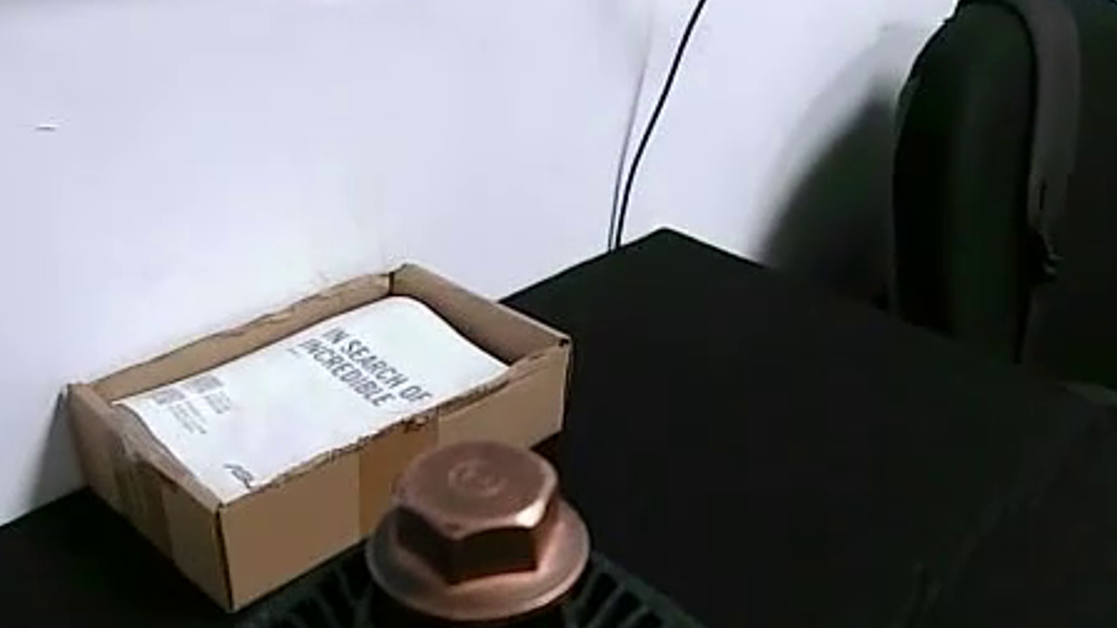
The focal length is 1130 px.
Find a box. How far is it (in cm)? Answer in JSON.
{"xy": [248, 547], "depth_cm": 39.8}
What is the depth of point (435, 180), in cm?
56.1
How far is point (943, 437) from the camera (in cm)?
55.9
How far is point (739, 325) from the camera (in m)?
0.635
